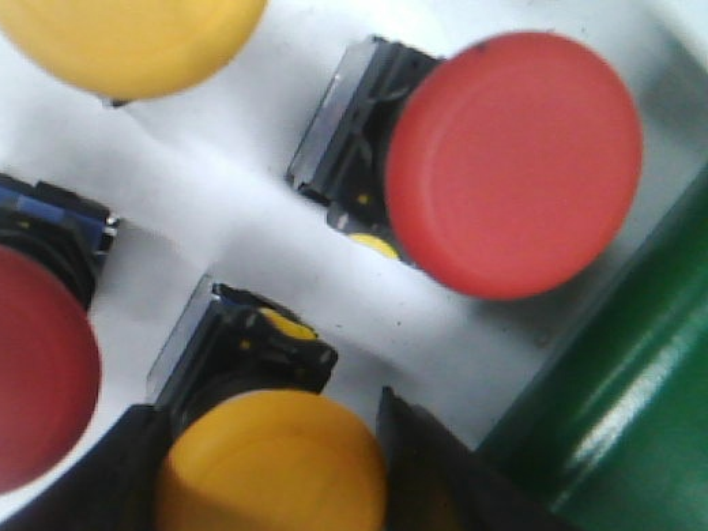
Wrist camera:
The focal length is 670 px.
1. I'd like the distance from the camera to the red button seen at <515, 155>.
I'd say 9.5cm.
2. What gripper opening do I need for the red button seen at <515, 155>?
About 3.8cm.
